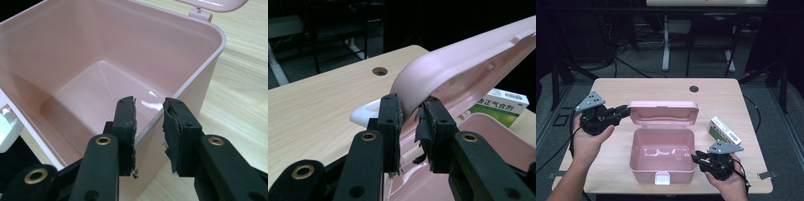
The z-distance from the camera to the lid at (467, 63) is 108 mm.
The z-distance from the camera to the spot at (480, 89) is 272 mm.
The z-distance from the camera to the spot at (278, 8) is 1600 mm.
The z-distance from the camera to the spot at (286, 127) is 385 mm.
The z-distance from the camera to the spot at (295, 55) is 1702 mm.
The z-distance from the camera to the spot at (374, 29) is 2416 mm.
